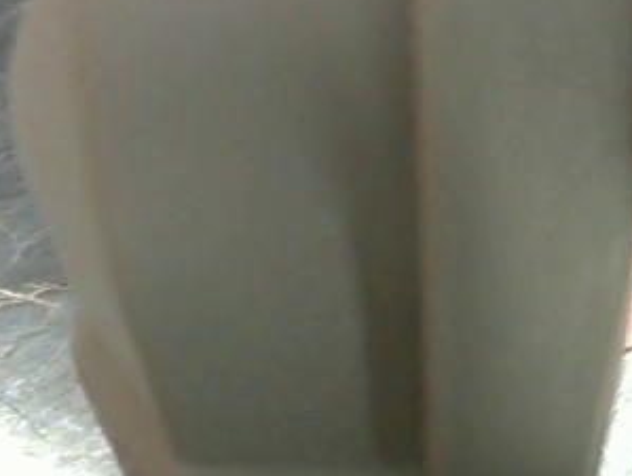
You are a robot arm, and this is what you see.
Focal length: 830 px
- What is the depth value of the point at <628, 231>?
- approx. 56 millimetres
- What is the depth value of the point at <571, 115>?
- approx. 53 millimetres
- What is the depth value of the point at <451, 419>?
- approx. 56 millimetres
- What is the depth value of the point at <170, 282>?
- approx. 56 millimetres
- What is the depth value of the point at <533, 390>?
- approx. 56 millimetres
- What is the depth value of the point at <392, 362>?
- approx. 55 millimetres
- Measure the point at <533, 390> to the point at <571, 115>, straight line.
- approx. 19 millimetres
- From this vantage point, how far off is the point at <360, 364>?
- approx. 56 millimetres
